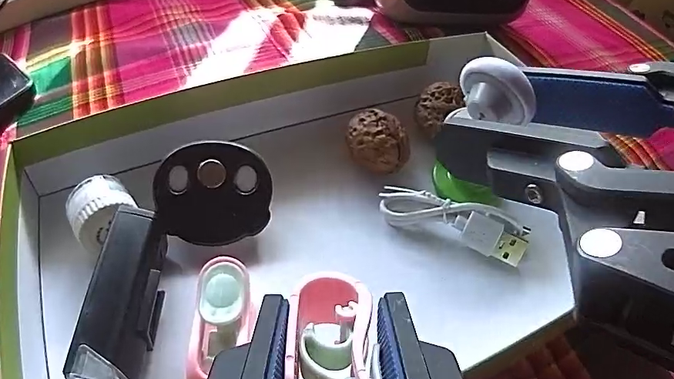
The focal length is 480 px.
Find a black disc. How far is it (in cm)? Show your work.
Position in the image: (212, 192)
Opposite edges: (152, 193), (272, 193)
Size in pixels = 272 − 152 = 120 px
True size ≈ 4.7 cm
Depth = focal length × true size / size in pixels = 480 × 4.7 / 120 = 18.8 cm
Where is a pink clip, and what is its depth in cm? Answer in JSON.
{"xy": [331, 302], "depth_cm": 11.8}
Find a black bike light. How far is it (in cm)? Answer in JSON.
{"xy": [117, 296], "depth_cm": 13.2}
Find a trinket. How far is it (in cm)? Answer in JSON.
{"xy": [493, 90], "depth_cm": 13.4}
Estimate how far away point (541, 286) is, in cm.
17.3
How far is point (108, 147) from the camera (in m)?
0.19
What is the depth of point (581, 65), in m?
0.29
